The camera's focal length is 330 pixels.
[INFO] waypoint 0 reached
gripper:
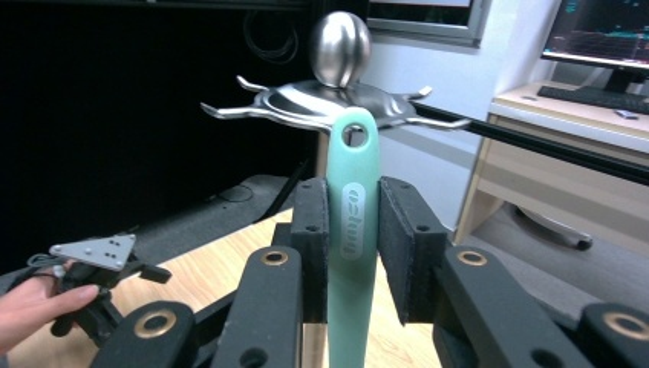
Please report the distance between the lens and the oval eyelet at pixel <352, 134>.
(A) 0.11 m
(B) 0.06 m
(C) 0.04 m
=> A
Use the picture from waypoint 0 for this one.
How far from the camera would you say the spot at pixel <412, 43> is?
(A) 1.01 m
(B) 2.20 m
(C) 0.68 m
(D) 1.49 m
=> D
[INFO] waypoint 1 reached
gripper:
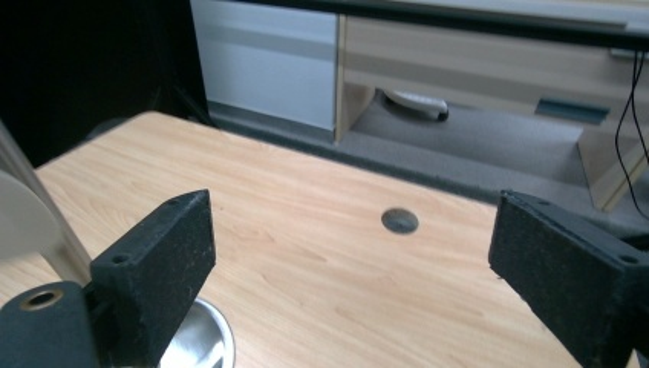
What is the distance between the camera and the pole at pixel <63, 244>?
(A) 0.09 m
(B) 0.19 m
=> B
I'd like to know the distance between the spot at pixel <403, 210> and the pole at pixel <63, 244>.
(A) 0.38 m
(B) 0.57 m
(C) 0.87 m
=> A
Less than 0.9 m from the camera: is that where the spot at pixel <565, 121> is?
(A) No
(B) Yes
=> A
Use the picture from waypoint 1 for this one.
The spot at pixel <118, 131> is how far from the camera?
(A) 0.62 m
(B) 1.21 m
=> A
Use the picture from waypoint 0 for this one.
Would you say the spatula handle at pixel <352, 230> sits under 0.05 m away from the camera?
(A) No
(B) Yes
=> A
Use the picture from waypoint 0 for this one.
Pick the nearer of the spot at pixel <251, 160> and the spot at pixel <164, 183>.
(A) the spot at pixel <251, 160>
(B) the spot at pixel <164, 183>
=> B
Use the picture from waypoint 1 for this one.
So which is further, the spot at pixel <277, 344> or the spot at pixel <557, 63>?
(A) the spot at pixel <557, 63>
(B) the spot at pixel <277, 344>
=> A
